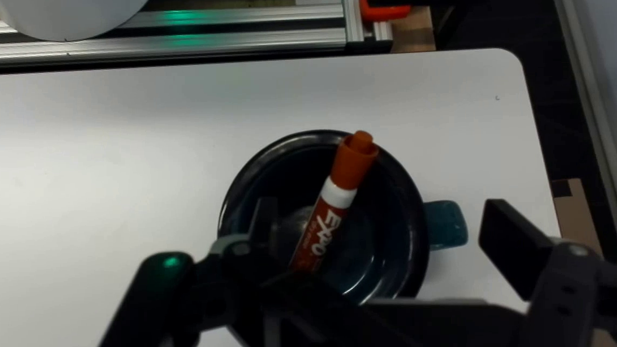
Query: What's the distance to the sharpie at (334, 199) from the camera position, in cm? Leave out the unit.
Result: 19.7
Query: Need depth of the surface at (193, 188) from the camera. Give it in cm. Leave out the unit.
Result: 28.4
Query: distance camera the surface at (477, 251)
Give it in cm. Leave out the unit.
Result: 27.8
Query: Give me the direct distance from the sharpie at (334, 199) to the surface at (351, 127). Give it in cm. Leave out the unit.
Result: 11.3
Query: Is the surface at (589, 39) further back in the scene than the surface at (188, 113)? (yes/no)
Result: yes
Query: need distance the surface at (40, 43) to the surface at (589, 39)
Give it in cm. Leave out the unit.
Result: 127.0
Query: Find the real distance, not the image one, between the surface at (477, 251) and the surface at (193, 188). Give it in cm. Leave out the unit.
Result: 20.6
Query: Camera distance of the surface at (351, 127), in cm? Leave out the unit.
Result: 29.7
